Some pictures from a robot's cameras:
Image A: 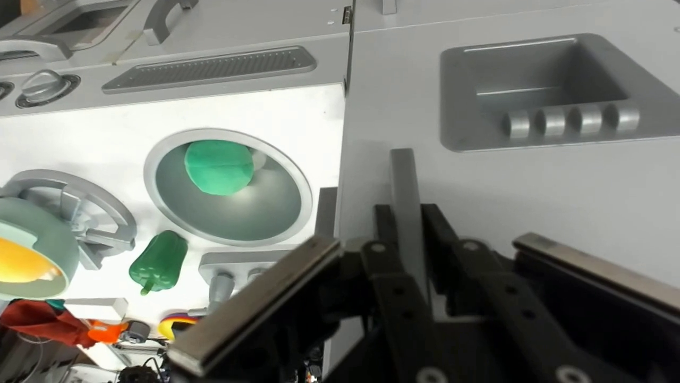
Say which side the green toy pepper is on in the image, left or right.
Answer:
left
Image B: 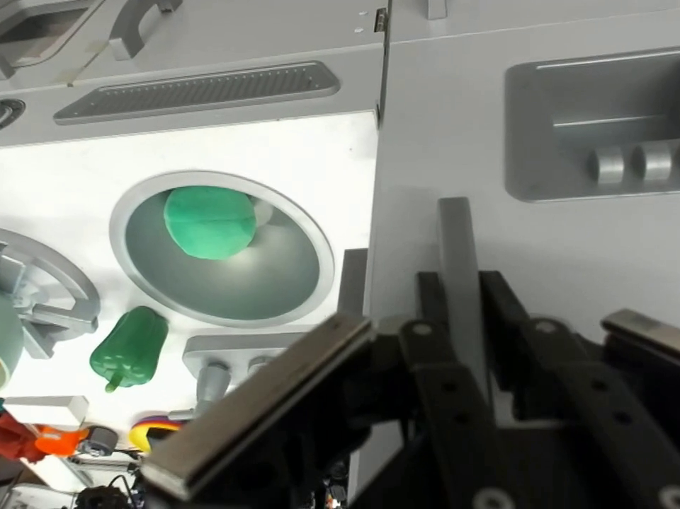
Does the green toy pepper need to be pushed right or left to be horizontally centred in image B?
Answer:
right
